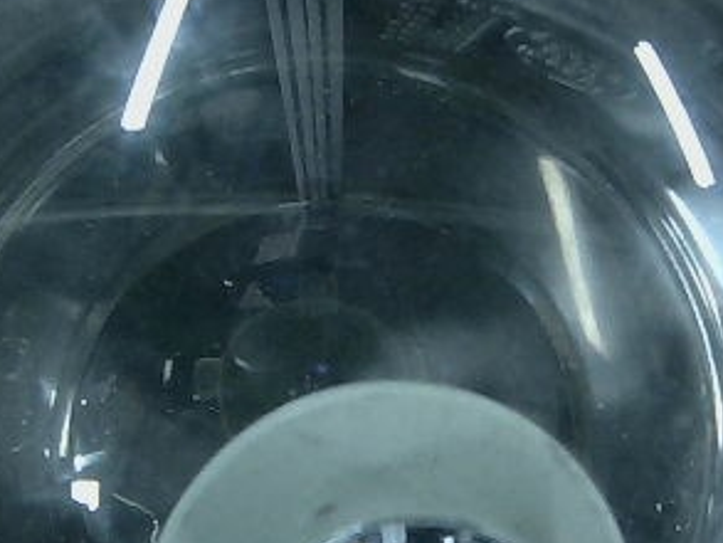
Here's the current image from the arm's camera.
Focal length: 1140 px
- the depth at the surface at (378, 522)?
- 143 millimetres
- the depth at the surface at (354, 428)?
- 158 millimetres
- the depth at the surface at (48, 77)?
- 193 millimetres
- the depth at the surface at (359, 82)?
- 207 millimetres
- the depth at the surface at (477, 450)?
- 157 millimetres
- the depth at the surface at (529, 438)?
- 159 millimetres
